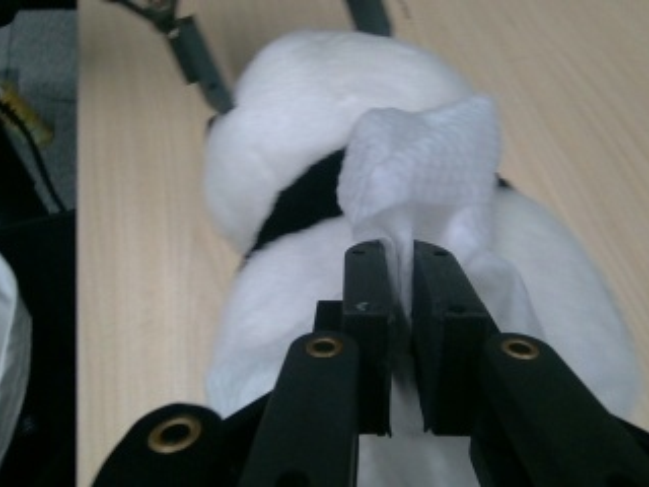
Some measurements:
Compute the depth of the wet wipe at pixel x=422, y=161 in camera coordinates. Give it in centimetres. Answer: It's roughly 11.7 centimetres from the lens.
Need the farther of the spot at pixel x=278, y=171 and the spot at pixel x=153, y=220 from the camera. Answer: The spot at pixel x=153, y=220, it's more distant.
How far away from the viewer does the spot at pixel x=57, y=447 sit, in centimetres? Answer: It's 31.7 centimetres away.
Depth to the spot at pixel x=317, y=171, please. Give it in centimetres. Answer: Approximately 16.2 centimetres.
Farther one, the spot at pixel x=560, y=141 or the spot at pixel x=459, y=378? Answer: My answer is the spot at pixel x=560, y=141.
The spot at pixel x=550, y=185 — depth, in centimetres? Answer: It's 27.6 centimetres away.
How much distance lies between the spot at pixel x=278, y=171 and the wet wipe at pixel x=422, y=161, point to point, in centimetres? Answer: About 7.0 centimetres, straight-line.
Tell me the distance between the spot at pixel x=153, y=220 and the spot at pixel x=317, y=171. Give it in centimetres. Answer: About 15.3 centimetres.
